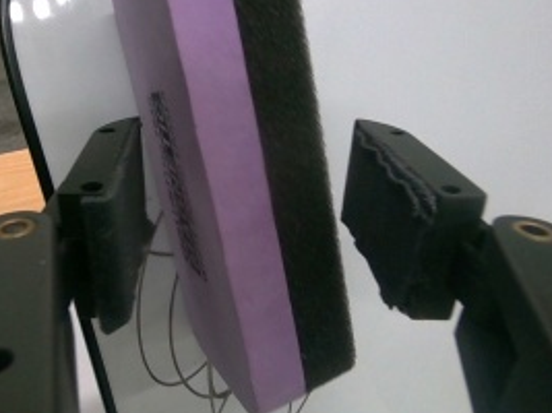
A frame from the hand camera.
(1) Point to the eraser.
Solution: (236, 155)
